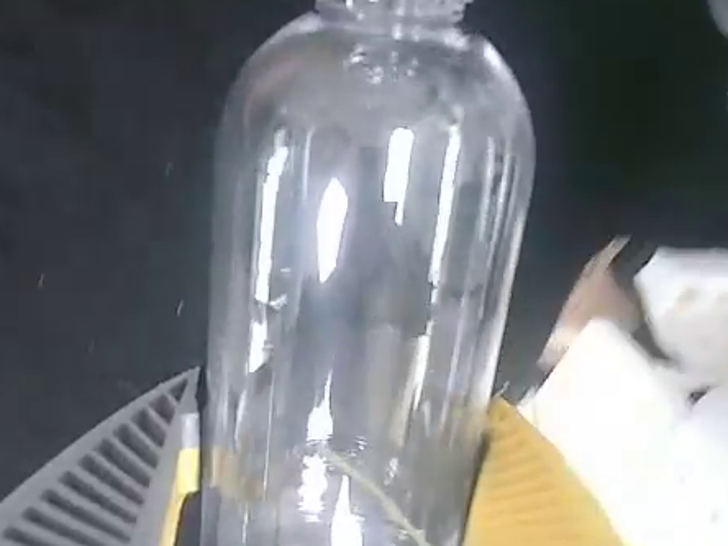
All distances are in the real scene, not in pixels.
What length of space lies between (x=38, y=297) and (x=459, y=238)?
0.491ft

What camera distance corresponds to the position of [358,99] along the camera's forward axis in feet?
0.299

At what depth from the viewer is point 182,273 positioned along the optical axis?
206 millimetres

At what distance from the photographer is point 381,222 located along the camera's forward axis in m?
0.094

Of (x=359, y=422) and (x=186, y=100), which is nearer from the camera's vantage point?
(x=359, y=422)

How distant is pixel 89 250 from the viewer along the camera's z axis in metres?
0.200

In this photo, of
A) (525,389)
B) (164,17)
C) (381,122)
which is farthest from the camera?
(525,389)

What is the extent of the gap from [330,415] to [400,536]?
2.1 cm

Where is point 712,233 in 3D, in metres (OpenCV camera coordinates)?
(0.098, -0.011, 0.223)

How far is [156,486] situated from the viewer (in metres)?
0.102

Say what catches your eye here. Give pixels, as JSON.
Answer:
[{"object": "clear capless bottle", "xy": [356, 309]}]

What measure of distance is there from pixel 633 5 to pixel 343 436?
0.474 feet

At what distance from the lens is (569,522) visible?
98 mm

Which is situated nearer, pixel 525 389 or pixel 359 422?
pixel 359 422

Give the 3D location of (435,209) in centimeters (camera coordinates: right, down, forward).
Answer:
(0.9, -0.8, 9.5)

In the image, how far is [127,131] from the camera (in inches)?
7.43

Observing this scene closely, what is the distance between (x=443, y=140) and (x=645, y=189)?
0.140 m

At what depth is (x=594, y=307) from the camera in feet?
0.735
